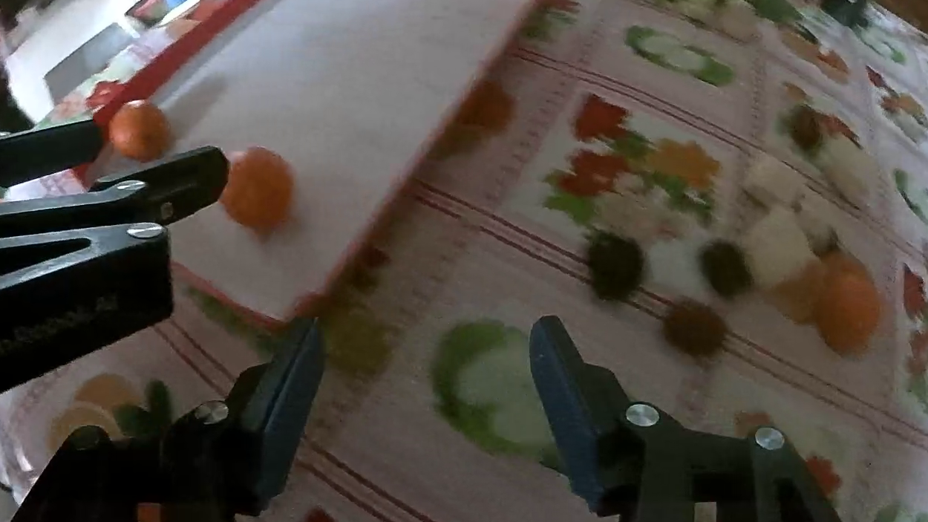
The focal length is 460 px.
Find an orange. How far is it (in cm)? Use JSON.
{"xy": [258, 196], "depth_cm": 18.4}
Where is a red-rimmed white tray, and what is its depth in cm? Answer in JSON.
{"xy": [344, 59], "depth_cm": 27.2}
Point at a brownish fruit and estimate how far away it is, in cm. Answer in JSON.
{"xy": [138, 132], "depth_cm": 21.8}
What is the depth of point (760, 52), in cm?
26.5
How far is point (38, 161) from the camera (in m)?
0.125
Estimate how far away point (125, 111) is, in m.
0.219
